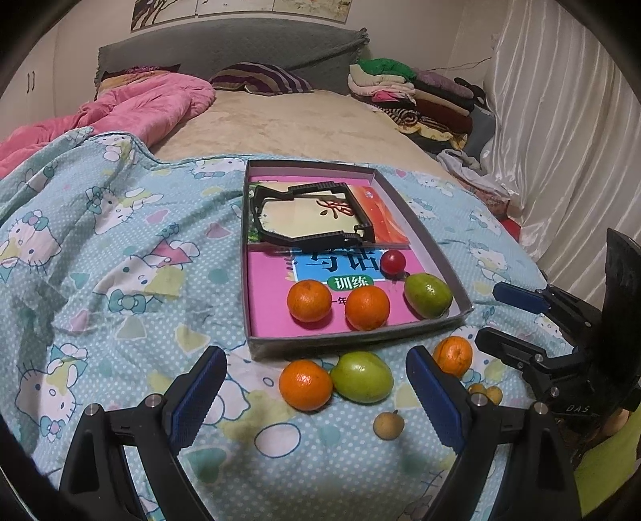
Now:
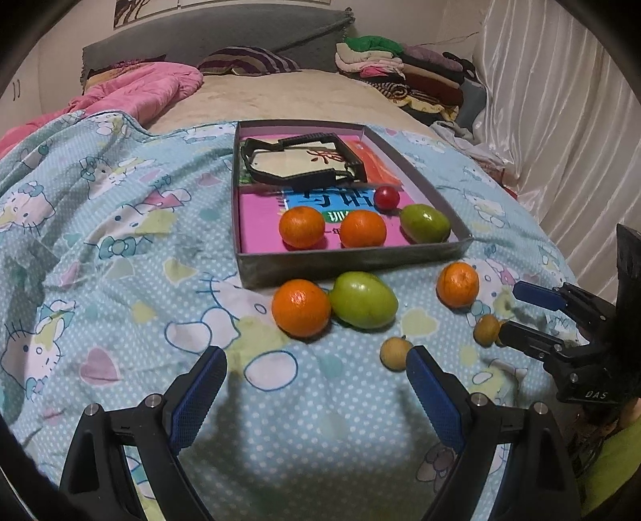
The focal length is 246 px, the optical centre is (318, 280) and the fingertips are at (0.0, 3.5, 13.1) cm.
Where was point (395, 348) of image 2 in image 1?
[387, 424]
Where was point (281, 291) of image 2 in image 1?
[288, 371]
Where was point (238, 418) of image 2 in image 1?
[250, 480]
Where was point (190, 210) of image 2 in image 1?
[199, 269]
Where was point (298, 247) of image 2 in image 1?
[305, 322]
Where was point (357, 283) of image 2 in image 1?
[358, 365]
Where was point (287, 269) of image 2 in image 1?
[294, 346]
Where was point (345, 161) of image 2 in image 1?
[355, 216]
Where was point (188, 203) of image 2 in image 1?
[196, 259]
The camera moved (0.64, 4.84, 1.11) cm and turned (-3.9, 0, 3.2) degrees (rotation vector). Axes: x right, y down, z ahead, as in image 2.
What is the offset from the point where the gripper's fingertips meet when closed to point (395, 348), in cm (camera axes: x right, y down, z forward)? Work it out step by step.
In image 1: (387, 424)
Lens distortion: too large to triangulate
Depth ~ 15.3 cm
Right of the camera ~ 5.1 cm
Down from the camera ~ 4.5 cm
From the fingertips = (right, down, depth) - fingertips = (5.1, 4.5, 15.3) - (0.0, 3.5, 13.1) = (5.1, 1.0, 2.2) cm
Between the fingers? no
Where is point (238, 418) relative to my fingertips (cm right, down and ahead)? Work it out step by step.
In image 1: (250, 480)
Lens distortion: too large to triangulate
Depth ~ 11.5 cm
Right of the camera ~ -4.4 cm
Down from the camera ~ 7.6 cm
From the fingertips = (right, down, depth) - fingertips = (-4.4, 7.6, 11.5) - (0.0, 3.5, 13.1) = (-4.4, 4.1, -1.6) cm
Between the fingers? no
